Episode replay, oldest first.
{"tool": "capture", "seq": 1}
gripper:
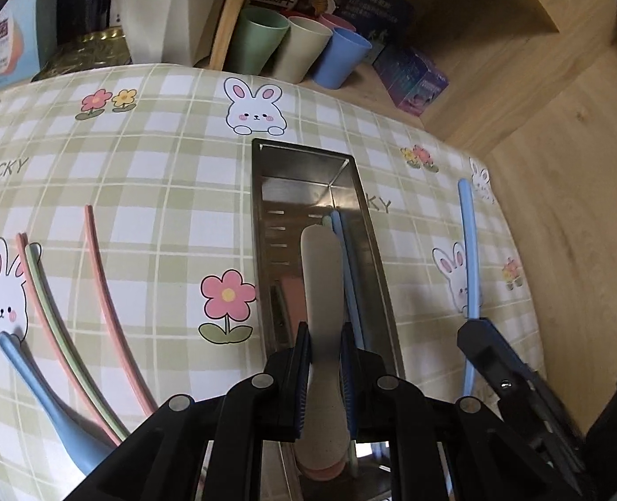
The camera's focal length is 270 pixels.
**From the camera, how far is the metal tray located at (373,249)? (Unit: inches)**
8.1

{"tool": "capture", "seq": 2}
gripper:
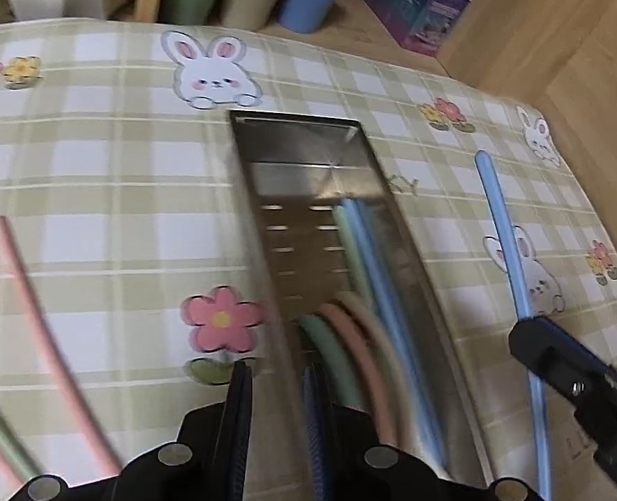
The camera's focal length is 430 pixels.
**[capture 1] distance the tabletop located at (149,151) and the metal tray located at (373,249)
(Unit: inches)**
8.6

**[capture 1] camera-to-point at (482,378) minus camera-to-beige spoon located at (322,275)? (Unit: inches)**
5.3

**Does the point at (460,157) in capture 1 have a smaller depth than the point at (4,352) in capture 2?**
no

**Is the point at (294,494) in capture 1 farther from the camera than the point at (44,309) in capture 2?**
no

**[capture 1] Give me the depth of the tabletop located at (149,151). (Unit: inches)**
8.3

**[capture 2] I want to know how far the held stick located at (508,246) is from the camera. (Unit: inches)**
7.0

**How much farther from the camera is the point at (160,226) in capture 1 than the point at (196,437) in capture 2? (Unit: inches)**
4.1

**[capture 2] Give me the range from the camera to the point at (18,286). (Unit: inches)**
7.3

